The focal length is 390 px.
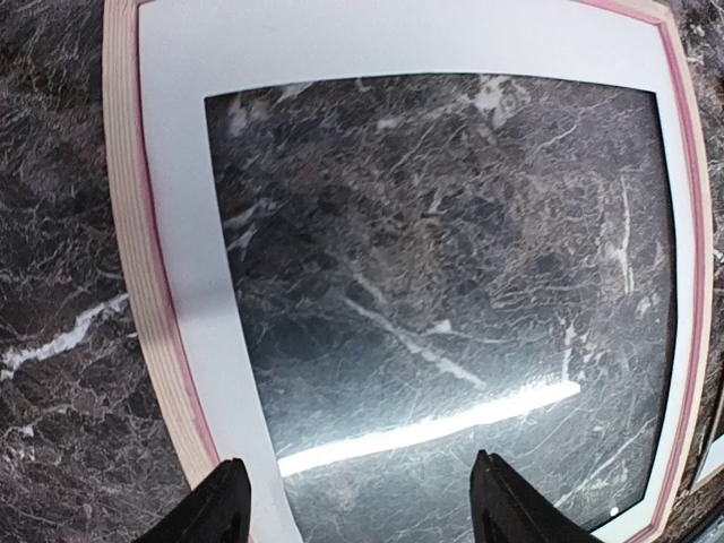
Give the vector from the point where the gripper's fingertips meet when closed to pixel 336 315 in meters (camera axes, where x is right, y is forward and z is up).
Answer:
(-0.009, 0.071, 0.036)

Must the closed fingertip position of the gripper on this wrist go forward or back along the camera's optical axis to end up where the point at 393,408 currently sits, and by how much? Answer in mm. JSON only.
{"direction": "forward", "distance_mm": 80}

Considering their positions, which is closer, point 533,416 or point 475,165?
point 475,165

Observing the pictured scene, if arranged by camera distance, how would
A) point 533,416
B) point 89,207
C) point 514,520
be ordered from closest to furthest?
point 514,520 < point 89,207 < point 533,416

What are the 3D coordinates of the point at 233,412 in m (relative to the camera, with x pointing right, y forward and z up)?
(-0.052, 0.158, -0.061)

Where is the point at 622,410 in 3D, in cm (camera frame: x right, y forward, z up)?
(18.0, 20.4, -9.1)

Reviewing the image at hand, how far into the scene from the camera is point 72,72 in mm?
129

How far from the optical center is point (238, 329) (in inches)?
6.09

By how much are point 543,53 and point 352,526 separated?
269 millimetres

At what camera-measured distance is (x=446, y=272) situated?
0.17m

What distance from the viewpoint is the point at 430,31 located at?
0.15 m

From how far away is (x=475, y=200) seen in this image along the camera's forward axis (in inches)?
6.61

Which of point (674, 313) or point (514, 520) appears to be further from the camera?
point (674, 313)

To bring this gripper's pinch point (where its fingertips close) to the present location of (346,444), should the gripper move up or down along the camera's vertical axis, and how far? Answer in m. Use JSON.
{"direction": "down", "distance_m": 0.026}

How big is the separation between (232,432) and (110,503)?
0.09 metres

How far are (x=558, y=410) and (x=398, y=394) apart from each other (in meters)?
0.10

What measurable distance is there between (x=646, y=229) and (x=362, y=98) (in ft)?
0.61

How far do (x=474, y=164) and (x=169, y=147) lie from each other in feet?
0.43

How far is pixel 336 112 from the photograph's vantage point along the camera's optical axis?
6.02 inches

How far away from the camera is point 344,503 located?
6.89 inches

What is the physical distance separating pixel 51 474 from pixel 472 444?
9.05 inches

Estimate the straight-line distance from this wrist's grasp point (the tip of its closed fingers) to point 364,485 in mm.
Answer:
98

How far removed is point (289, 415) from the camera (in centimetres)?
16.4

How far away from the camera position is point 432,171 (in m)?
0.16

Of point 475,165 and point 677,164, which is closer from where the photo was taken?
point 475,165

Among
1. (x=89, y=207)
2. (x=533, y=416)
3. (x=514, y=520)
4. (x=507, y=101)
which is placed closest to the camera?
(x=514, y=520)

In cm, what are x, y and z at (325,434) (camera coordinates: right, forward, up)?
(-1.3, 16.8, -7.4)
